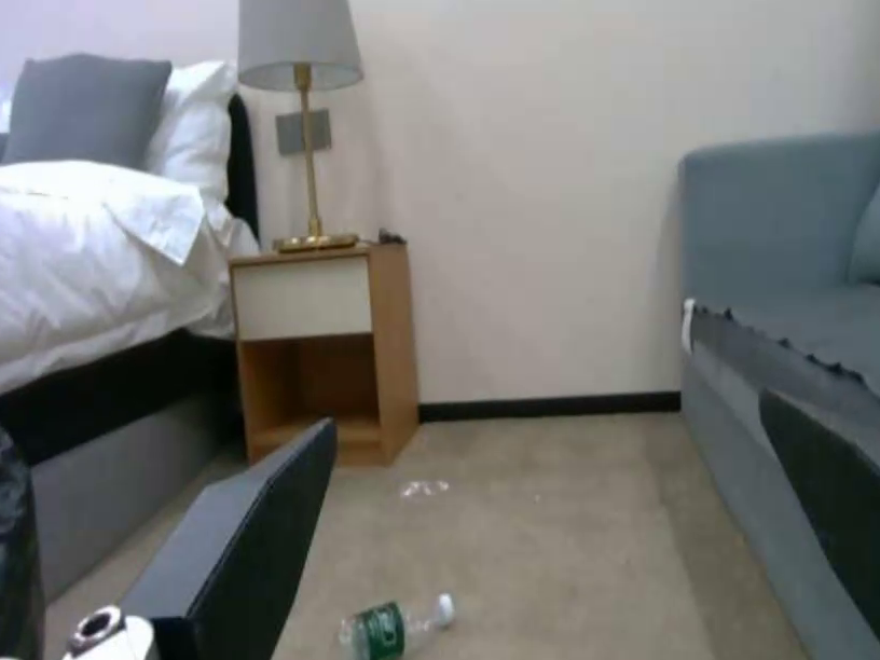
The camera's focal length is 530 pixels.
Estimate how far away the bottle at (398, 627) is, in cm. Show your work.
Physical size ≈ 16.3 cm
Edge pixels: (348, 653), (452, 601)
Apparent size = √((452 − 348)² + (653 − 601)²) = 116 px
Distance from the camera = focal length × physical size ÷ apparent size = 530 × 16.3 ÷ 116 = 74.5 cm
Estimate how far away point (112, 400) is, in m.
1.106
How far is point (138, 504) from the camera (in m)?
1.158
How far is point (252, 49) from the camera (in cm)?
128.5
